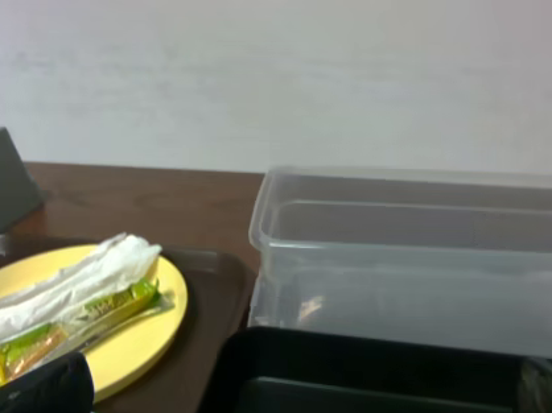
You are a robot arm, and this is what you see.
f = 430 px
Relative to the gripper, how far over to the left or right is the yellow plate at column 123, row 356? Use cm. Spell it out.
thirteen centimetres left
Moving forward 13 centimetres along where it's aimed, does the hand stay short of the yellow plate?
yes
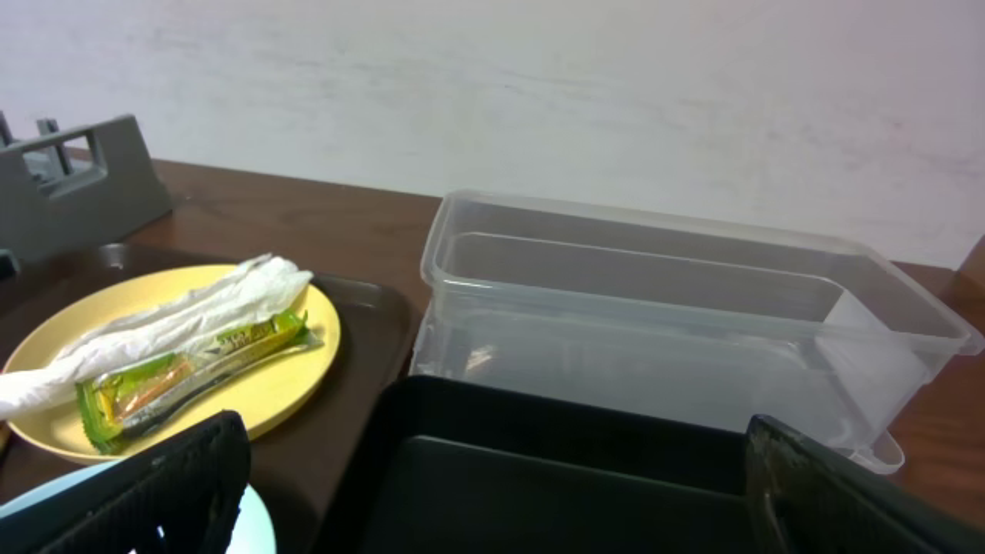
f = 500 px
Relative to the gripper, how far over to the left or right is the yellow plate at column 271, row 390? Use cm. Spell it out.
fourteen centimetres left
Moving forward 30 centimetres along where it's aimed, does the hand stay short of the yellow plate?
no
